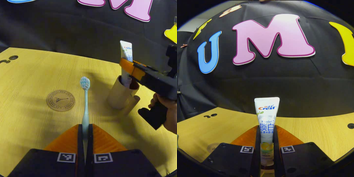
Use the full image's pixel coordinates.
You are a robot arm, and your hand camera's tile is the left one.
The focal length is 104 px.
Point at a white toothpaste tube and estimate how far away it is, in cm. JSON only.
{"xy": [126, 56], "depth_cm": 24.9}
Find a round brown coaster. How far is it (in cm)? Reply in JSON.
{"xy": [60, 100], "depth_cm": 30.3}
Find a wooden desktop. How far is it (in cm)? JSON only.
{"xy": [8, 97], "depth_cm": 25.6}
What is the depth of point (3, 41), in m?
0.436
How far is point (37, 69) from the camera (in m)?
0.405
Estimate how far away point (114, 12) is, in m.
0.370
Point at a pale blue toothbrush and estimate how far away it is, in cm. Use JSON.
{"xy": [85, 116], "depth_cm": 14.1}
